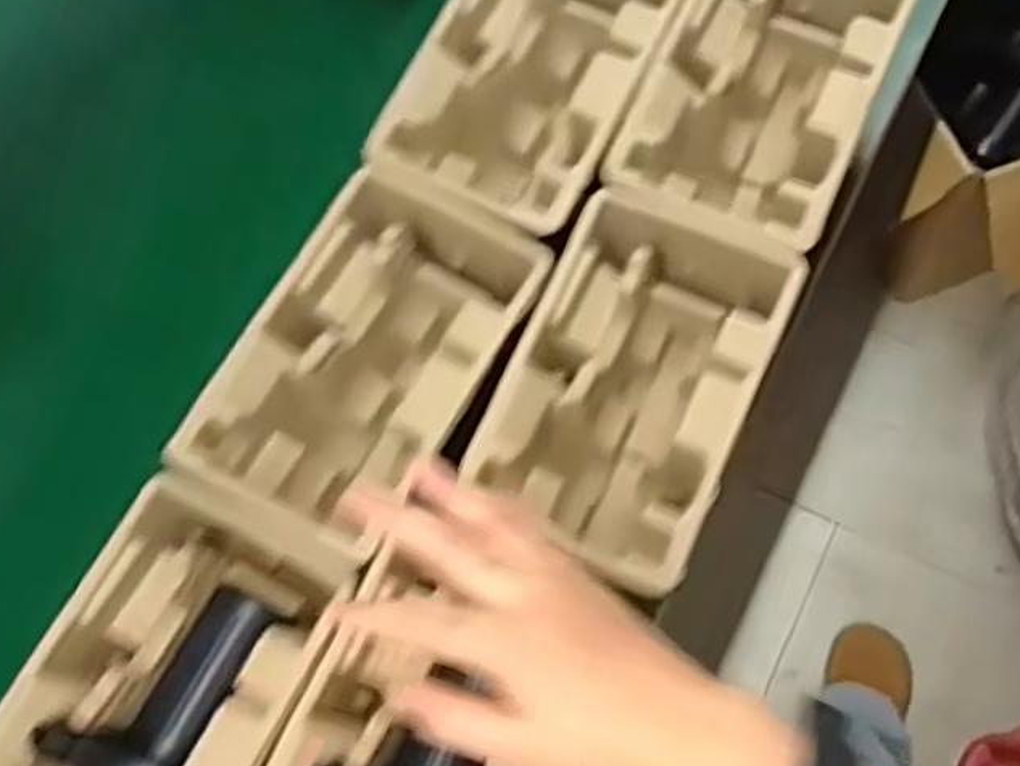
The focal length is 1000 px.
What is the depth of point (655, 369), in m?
0.608
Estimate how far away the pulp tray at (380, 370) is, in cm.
66.2
